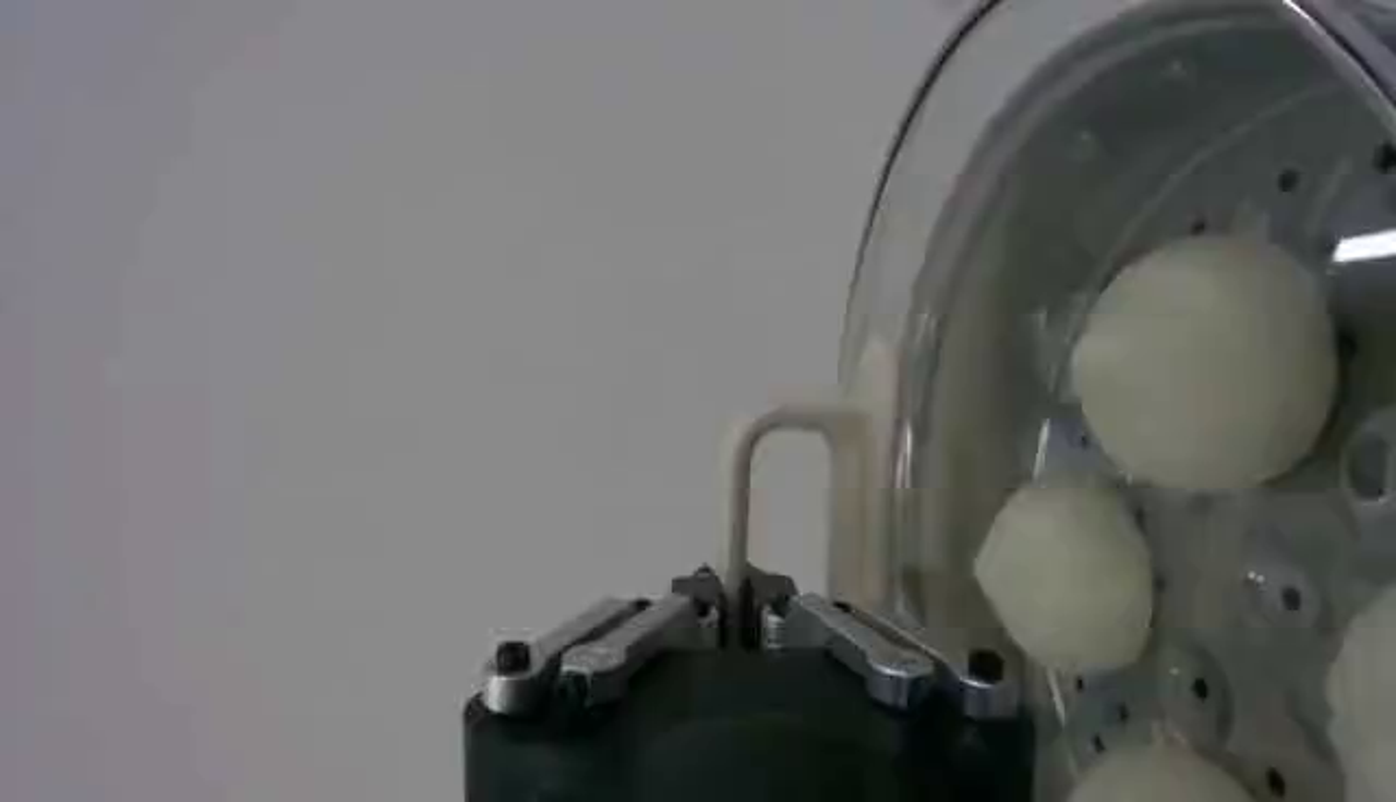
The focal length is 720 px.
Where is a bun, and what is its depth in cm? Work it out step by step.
Location: (1205, 362)
Opposite edges: (1204, 232), (1204, 491)
Span in pixels = 491 − 232 = 259 px
Actual span ≈ 7.4 cm
Distance from the camera = focal length × actual span / span in pixels = 720 × 7.4 / 259 = 20.6 cm
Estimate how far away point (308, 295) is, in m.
0.46
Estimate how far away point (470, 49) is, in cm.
45.0
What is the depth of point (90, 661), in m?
0.47
